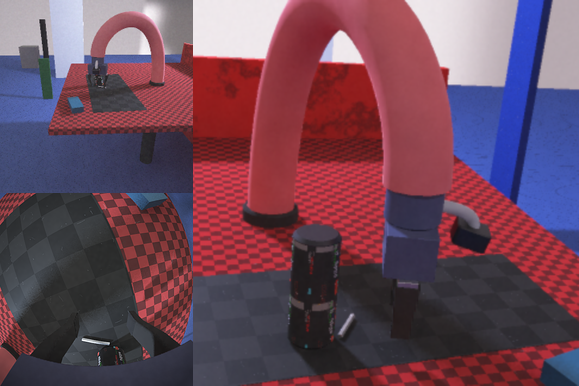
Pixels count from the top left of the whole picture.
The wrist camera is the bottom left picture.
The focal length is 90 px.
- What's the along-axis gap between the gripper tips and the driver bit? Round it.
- 2 cm.
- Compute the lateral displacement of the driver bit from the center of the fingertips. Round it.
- Left: 1 cm.
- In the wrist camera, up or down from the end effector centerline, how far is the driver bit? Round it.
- Down: 6 cm.
